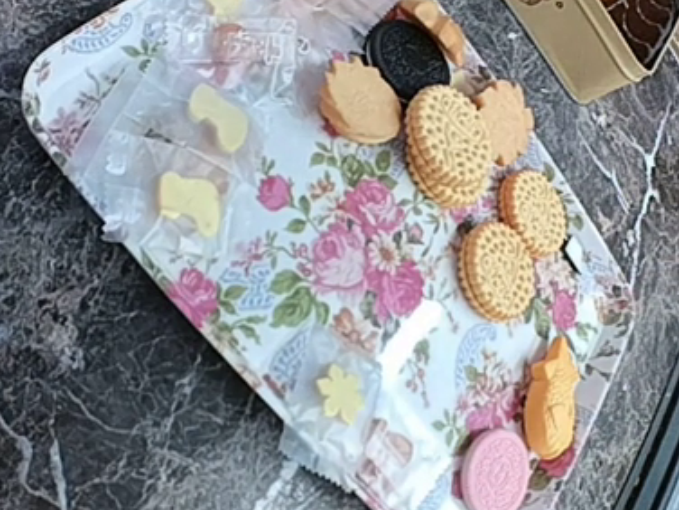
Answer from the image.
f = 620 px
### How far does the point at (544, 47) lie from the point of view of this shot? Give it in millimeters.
approximately 374 mm

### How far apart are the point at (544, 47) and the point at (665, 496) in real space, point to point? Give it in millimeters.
approximately 312 mm

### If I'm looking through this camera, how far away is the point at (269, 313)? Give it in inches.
approximately 9.1 in

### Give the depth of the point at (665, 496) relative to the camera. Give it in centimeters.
approximately 36.6 cm

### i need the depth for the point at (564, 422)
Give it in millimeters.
approximately 294 mm

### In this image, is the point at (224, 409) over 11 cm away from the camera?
yes

